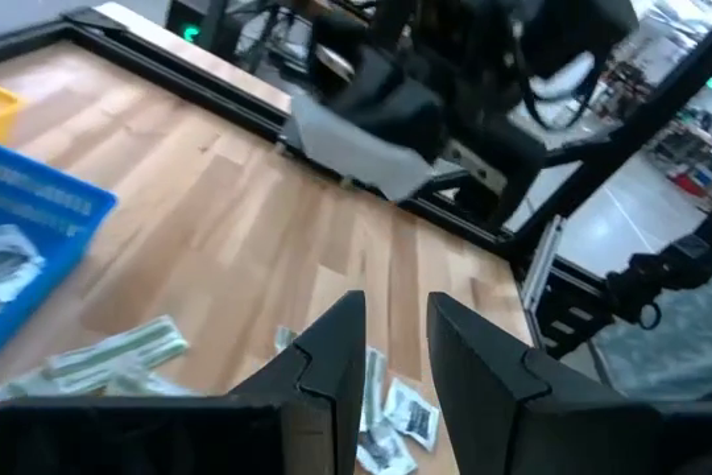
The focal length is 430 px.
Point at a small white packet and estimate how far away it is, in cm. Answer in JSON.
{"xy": [412, 414], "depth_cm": 39.3}
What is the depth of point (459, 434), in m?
0.08
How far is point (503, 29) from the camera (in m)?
0.24
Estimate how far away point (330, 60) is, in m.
0.31
